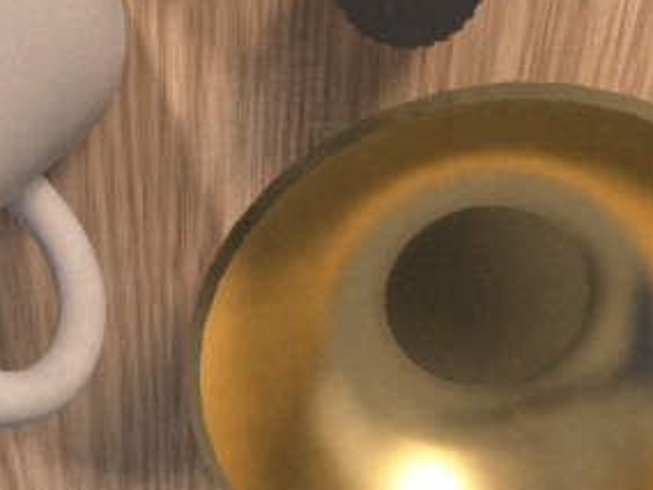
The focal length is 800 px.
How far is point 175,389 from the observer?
0.759 feet

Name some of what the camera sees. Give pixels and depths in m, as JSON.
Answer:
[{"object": "bowl", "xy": [504, 350], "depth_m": 0.214}]

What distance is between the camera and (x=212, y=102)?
196mm

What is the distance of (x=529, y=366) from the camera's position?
0.21 m

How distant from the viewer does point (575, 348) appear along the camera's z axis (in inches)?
8.32

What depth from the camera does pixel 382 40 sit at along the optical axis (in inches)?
6.33

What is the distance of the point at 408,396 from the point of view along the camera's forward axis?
8.69 inches

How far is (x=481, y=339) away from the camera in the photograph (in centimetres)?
21.3
